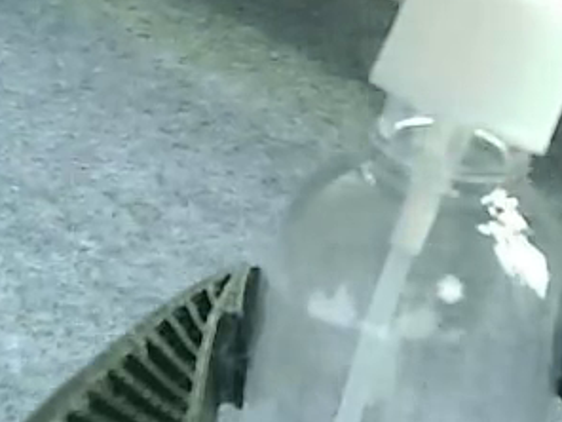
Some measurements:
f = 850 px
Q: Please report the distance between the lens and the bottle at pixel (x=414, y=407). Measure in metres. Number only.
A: 0.106
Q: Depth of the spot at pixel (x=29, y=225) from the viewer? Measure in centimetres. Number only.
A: 32.6
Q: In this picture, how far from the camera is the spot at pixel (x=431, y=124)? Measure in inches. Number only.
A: 3.9
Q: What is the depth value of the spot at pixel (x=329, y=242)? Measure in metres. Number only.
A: 0.111
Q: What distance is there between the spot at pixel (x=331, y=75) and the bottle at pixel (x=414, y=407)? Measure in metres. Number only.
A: 0.347
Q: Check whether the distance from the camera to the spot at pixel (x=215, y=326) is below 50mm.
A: No.
